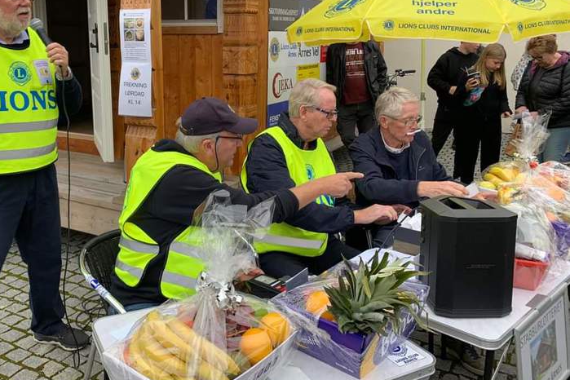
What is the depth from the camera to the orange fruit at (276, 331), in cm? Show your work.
Opposite edges: (268, 312), (284, 340)
Physical size parallel to the image plane ≈ 8.8 cm
Apparent size = √((284 − 268)² + (340 − 312)²) = 32 px
Focal length ≈ 530 px
Depth = focal length × physical size / apparent size = 530 × 8.8 / 32 = 145.8 cm
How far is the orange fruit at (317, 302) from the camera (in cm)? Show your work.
Opposite edges: (317, 290), (317, 315)
Physical size parallel to the image plane ≈ 7.8 cm
Apparent size = 315 − 290 = 25 px
Depth = focal length × physical size / apparent size = 530 × 7.8 / 25 = 165.4 cm
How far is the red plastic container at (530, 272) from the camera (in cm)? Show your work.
Opposite edges: (513, 272), (546, 272)
Physical size parallel to the image plane ≈ 12.7 cm
Apparent size = 546 − 513 = 33 px
Depth = focal length × physical size / apparent size = 530 × 12.7 / 33 = 204.0 cm
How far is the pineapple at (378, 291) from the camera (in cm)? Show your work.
Opposite edges: (326, 306), (422, 305)
Physical size parallel to the image plane ≈ 27.1 cm
Apparent size = √((422 − 326)² + (306 − 305)²) = 96 px
Depth = focal length × physical size / apparent size = 530 × 27.1 / 96 = 149.6 cm
